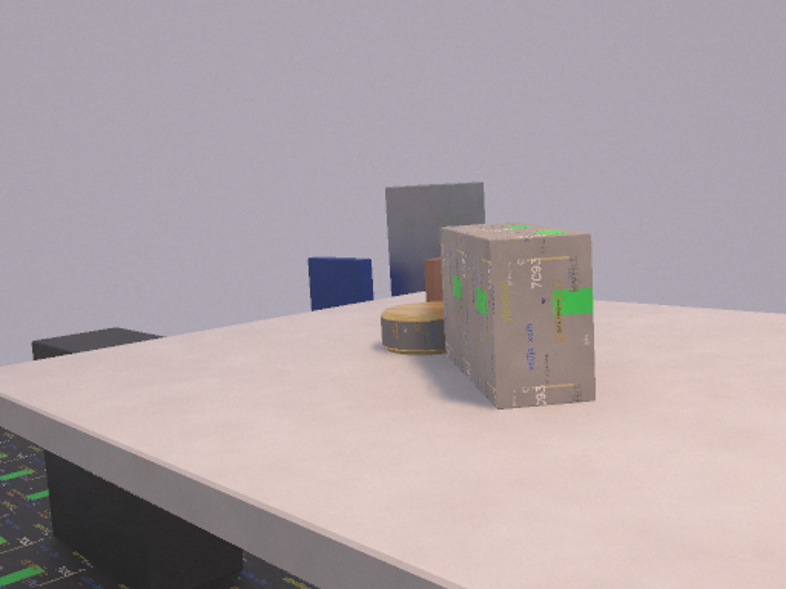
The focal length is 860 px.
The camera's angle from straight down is 83 degrees.
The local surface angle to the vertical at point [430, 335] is 0 degrees.
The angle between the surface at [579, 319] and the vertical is 0 degrees.
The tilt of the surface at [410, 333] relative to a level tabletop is 90 degrees.
